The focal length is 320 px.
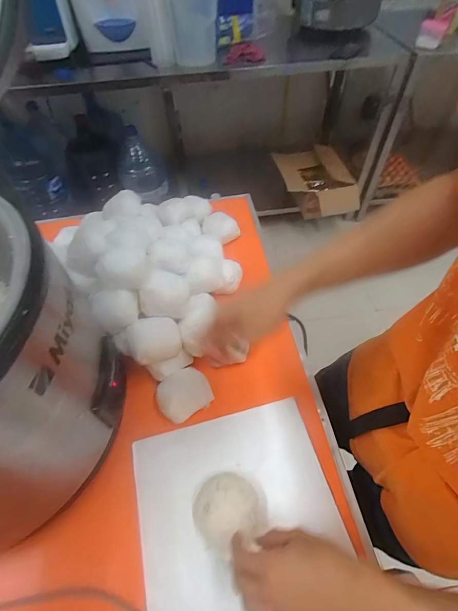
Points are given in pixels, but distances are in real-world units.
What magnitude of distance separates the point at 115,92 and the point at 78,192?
58.0 cm

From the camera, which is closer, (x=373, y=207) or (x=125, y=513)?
(x=125, y=513)

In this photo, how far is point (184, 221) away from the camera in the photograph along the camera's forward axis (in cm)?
72.6

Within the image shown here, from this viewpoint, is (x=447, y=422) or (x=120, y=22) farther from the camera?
(x=120, y=22)

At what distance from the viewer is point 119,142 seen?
147.2 cm

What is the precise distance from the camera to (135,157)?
60.01 inches

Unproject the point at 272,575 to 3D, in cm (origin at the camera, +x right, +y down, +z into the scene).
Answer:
(4.3, 26.6, 31.3)

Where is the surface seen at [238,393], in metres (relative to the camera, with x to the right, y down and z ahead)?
(0.016, 0.149, 0.539)

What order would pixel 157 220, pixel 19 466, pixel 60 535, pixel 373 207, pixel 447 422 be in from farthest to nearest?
1. pixel 373 207
2. pixel 157 220
3. pixel 60 535
4. pixel 19 466
5. pixel 447 422

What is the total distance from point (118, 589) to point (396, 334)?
0.533m

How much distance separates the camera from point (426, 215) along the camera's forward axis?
13.80 inches

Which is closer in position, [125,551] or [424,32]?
[125,551]

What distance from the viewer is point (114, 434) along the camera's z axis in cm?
46.6

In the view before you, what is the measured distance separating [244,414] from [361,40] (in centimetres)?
178.3

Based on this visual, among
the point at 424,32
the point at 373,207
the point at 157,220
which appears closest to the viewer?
the point at 157,220

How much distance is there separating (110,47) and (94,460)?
1.743 m

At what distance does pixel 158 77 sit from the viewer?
4.099ft

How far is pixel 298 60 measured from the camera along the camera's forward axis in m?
1.380

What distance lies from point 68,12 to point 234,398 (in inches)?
64.07

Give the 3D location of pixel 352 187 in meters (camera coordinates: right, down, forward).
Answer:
(0.657, -0.627, 1.683)

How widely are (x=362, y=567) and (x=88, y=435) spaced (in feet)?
1.174

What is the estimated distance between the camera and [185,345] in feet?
1.794

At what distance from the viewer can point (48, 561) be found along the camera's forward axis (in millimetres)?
459
